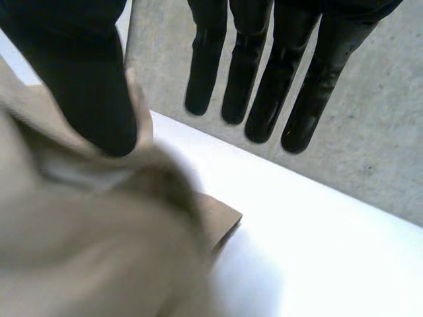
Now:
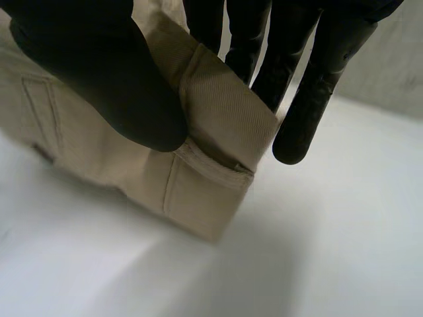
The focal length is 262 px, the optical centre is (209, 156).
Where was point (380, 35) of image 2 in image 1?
[342, 117]
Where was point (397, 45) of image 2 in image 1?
[358, 127]
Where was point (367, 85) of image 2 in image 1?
[332, 161]
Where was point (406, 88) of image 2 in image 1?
[367, 169]
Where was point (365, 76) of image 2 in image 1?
[330, 152]
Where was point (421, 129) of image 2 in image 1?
[382, 209]
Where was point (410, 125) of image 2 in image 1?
[371, 204]
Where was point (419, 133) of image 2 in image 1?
[380, 216]
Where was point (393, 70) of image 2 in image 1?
[355, 150]
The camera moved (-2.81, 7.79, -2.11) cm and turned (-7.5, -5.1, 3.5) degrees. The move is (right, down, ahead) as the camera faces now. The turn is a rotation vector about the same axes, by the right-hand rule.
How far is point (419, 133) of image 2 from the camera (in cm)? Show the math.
In image 1: (380, 216)
Lens distortion: small
Corrected for the turn = (380, 216) rotated by (7.5, 5.1, -3.5) degrees = (414, 172)
Disparity in y = 172 - 133 = 39 px
Pixels from centre = 172 - 156 = 16 px
Depth = (focal length * move down - pixels from centre * move ahead) / disparity = (262 * 7.79 - 16 * (-2.11)) / 39 = (2040.98 - (-33.76)) / 39 = 2074.74 / 39 = 53.2 cm
